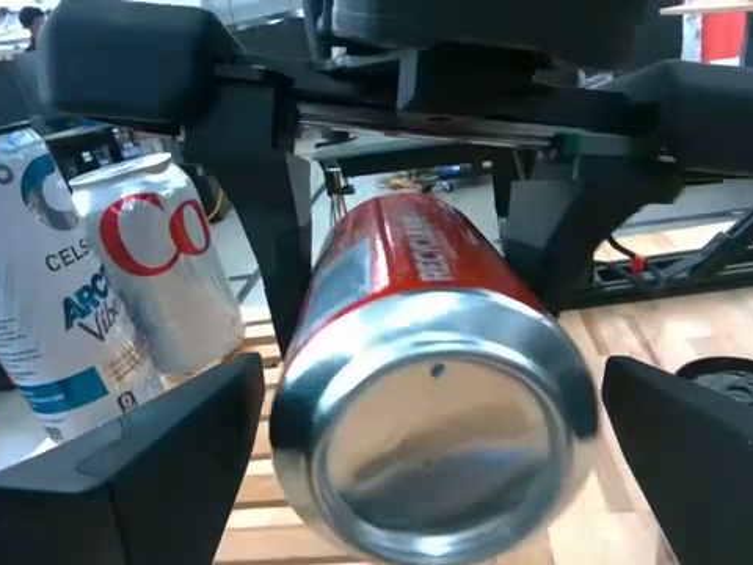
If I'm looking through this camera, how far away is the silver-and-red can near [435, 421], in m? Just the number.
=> 0.081
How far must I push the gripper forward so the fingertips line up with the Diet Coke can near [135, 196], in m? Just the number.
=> 0.165
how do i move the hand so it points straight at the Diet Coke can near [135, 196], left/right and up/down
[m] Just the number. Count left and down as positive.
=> 0.142, -0.010
